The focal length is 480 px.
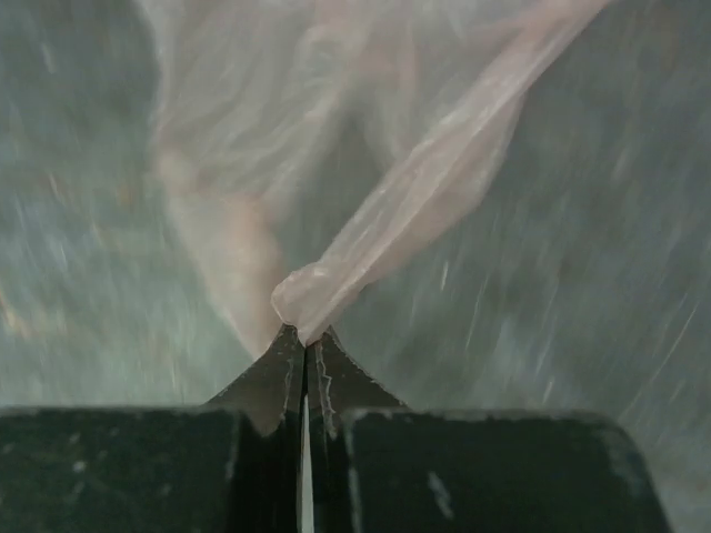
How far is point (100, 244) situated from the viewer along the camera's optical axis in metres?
0.253

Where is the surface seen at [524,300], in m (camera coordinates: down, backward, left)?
(0.017, -0.247, -0.083)

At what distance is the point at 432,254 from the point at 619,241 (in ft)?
0.304

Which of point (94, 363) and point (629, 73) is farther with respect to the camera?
point (629, 73)

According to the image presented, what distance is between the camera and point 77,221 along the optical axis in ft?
0.839

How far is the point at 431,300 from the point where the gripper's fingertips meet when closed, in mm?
111

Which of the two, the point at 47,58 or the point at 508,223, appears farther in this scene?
the point at 47,58

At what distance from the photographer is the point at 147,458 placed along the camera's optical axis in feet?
0.099

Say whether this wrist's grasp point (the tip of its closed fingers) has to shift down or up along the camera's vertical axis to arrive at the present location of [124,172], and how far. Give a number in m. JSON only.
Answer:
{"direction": "up", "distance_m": 0.071}

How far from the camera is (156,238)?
0.254 m

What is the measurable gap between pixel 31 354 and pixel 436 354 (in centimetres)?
21.3

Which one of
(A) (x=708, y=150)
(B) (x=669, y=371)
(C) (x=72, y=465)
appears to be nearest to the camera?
(C) (x=72, y=465)

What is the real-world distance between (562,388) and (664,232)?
0.094 metres

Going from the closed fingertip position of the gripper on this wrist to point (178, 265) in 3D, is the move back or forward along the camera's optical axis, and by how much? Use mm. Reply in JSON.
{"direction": "forward", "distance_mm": 102}

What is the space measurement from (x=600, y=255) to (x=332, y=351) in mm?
193

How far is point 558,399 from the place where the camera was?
0.237 meters

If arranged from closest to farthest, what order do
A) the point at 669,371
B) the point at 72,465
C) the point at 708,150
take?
the point at 72,465 → the point at 669,371 → the point at 708,150

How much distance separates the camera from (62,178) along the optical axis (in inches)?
10.28

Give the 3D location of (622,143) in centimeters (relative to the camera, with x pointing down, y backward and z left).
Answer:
(-6.4, -26.2, -13.8)

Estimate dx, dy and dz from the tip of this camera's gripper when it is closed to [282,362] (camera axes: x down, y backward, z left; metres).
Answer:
(0.003, 0.049, 0.000)

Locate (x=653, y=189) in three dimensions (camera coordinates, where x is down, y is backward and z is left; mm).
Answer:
(-39, -257, -151)

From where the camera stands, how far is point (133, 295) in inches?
9.74

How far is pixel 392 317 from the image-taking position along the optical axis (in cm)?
24.5

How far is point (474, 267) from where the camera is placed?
0.250 m

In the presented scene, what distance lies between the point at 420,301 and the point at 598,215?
3.95 inches

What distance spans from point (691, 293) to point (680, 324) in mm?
17

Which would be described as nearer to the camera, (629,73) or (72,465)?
(72,465)
